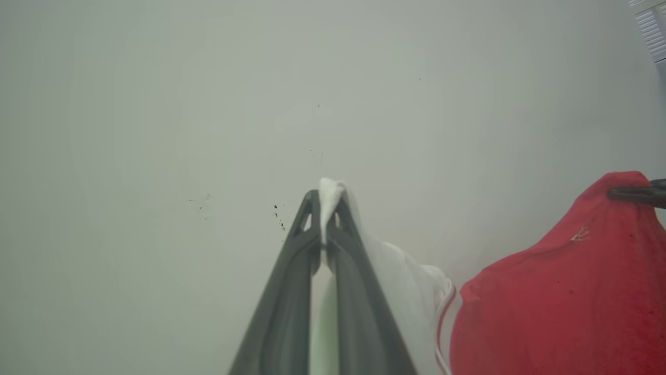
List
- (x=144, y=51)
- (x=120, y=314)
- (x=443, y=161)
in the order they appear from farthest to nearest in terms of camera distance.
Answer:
(x=443, y=161) → (x=144, y=51) → (x=120, y=314)

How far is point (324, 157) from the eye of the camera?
355 millimetres

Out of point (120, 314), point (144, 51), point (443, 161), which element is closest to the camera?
point (120, 314)

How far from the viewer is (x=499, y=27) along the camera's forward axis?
440 millimetres

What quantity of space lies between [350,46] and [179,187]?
31.7 cm

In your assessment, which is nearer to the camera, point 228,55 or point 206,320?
point 206,320

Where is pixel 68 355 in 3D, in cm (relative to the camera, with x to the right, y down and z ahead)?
(-31.0, 20.7, 27.0)

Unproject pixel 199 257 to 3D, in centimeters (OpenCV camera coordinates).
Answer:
(-16.8, 9.9, 31.3)

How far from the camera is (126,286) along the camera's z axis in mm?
294

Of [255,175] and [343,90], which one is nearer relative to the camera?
[255,175]

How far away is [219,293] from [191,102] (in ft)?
0.808

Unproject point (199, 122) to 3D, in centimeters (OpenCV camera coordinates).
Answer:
(-17.6, -7.2, 33.0)

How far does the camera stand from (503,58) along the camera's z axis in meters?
0.446

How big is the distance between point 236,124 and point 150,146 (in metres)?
0.110

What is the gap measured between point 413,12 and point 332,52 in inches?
6.19

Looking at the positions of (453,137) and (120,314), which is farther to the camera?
(453,137)

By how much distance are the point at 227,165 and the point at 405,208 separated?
280 mm

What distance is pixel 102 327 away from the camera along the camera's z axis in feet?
0.925

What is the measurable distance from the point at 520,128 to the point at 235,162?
1.635 ft

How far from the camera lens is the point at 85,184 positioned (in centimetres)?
30.2

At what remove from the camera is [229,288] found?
0.315 metres

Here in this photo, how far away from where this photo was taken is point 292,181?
0.344 metres

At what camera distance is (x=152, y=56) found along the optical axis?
341 millimetres
